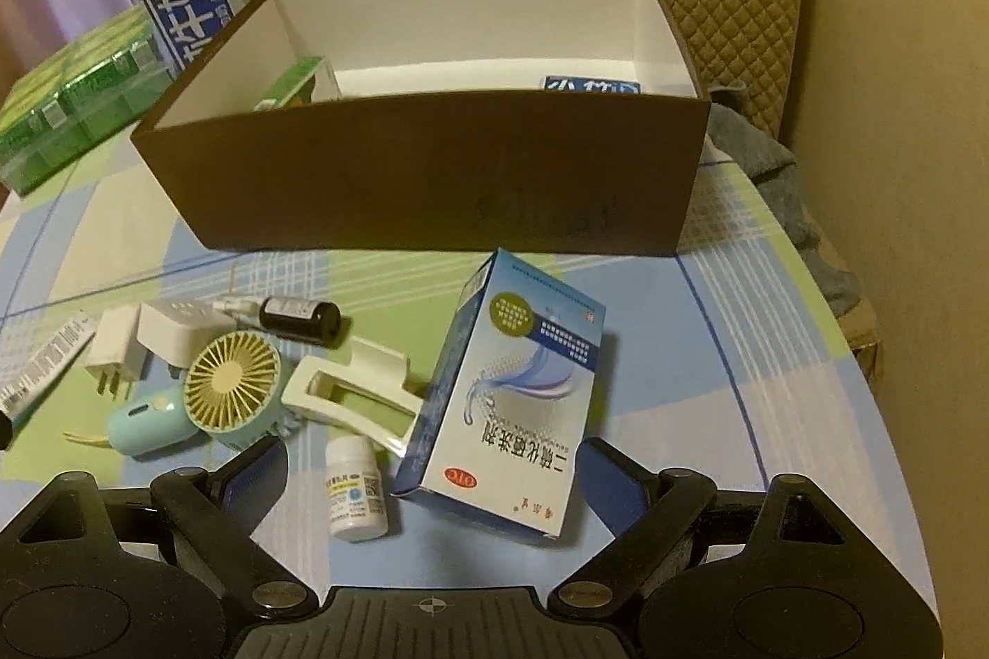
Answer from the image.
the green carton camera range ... 390 mm.
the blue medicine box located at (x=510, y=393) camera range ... 214 mm.
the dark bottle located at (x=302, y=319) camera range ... 297 mm.
